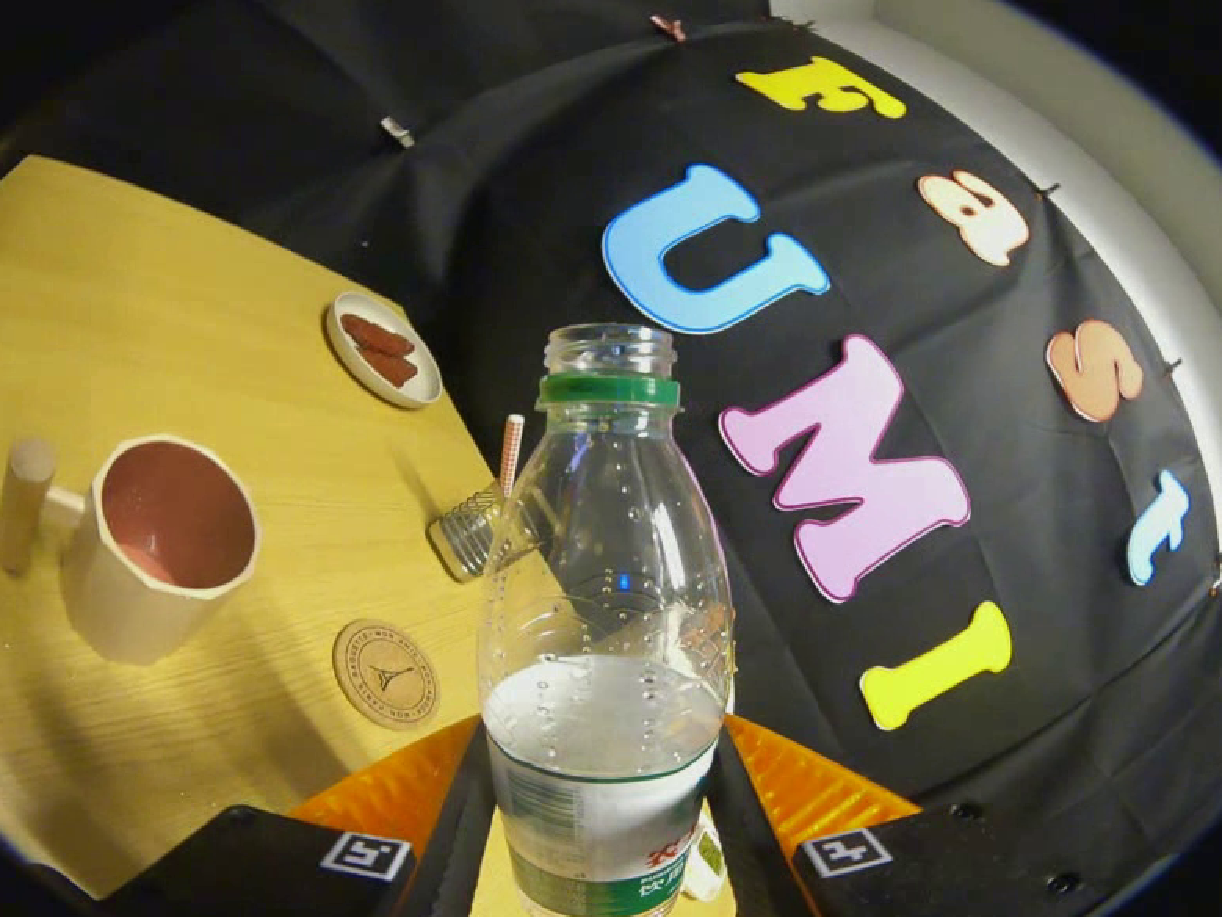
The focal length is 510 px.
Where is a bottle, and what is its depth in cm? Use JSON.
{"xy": [610, 588], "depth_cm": 9.7}
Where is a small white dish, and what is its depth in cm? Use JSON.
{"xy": [422, 384], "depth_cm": 70.2}
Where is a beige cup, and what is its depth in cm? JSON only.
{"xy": [163, 541], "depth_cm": 18.1}
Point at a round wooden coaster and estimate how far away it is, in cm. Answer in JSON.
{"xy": [386, 674], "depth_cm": 29.6}
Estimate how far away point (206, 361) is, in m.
0.362
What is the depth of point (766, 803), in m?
0.089
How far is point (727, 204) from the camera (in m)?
0.671
